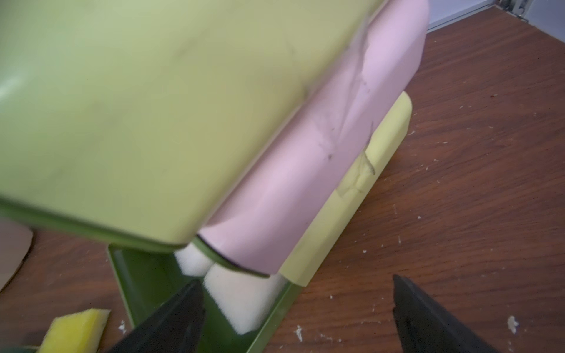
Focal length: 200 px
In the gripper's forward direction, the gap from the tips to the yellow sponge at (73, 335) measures 6.7 centimetres.
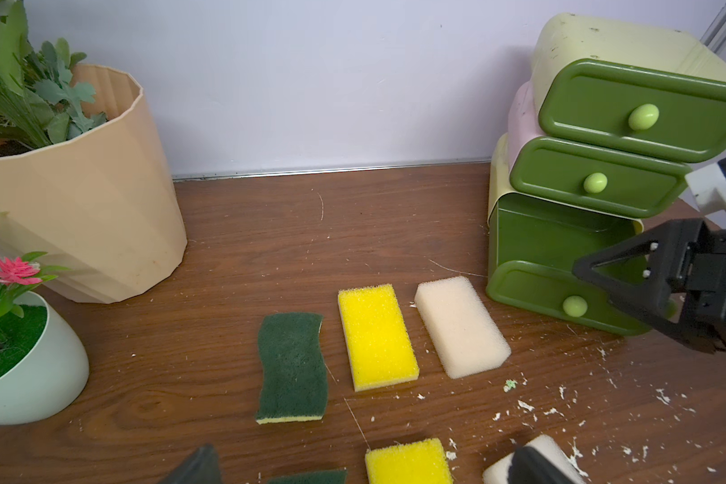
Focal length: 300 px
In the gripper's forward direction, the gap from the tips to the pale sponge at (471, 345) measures 20.7 centimetres.
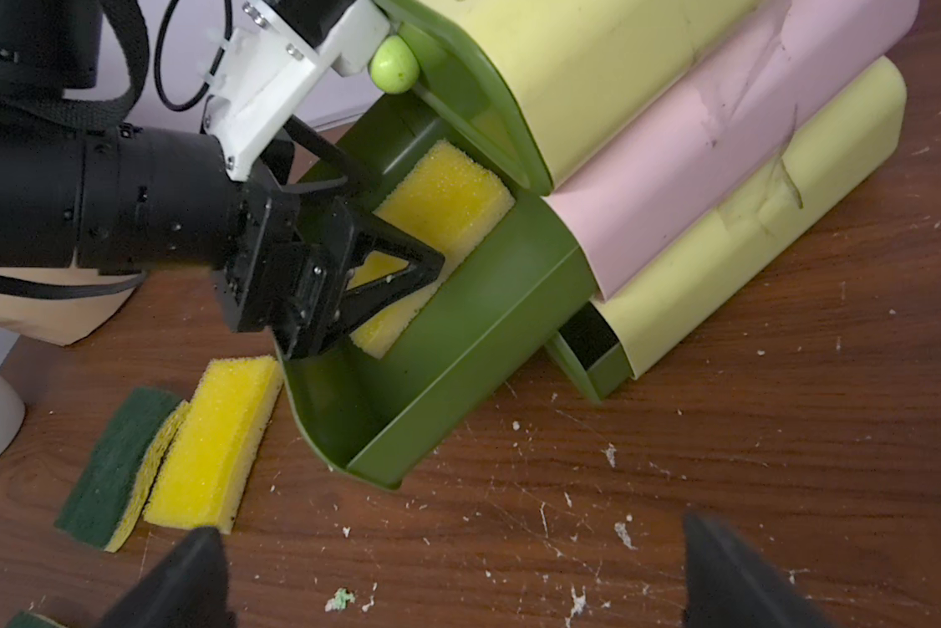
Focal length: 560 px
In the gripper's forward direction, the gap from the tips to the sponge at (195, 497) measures 21.1 centimetres.
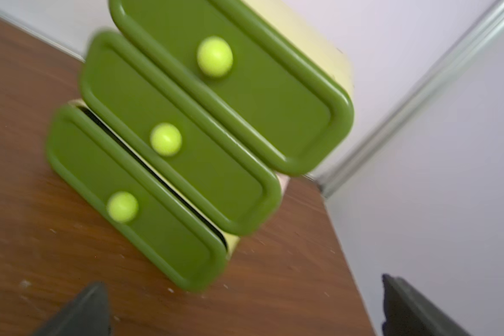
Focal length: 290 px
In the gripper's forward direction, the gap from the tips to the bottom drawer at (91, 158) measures 15.8 centimetres.
